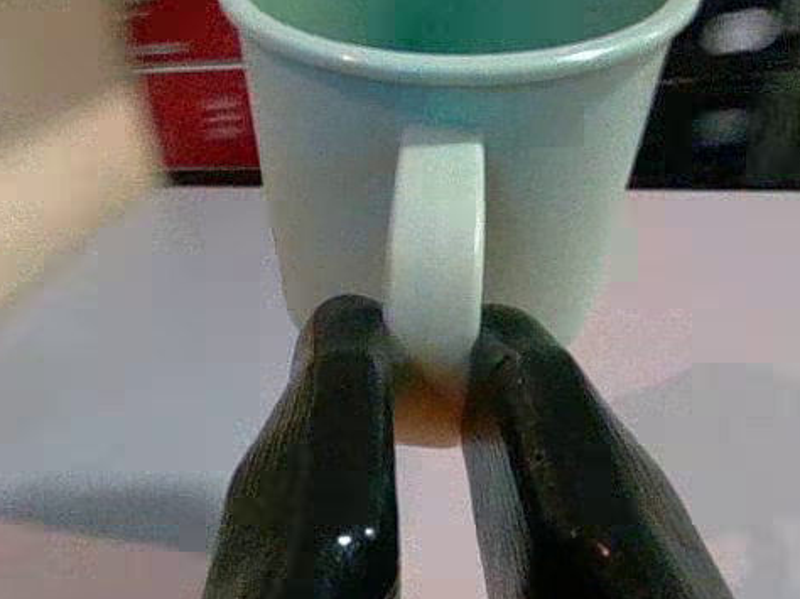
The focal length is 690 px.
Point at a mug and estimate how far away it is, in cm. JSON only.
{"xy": [524, 97], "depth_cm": 9.0}
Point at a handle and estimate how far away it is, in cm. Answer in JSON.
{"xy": [437, 210], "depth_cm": 8.4}
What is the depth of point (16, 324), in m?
0.46
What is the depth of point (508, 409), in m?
0.07
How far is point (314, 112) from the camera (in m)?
0.10
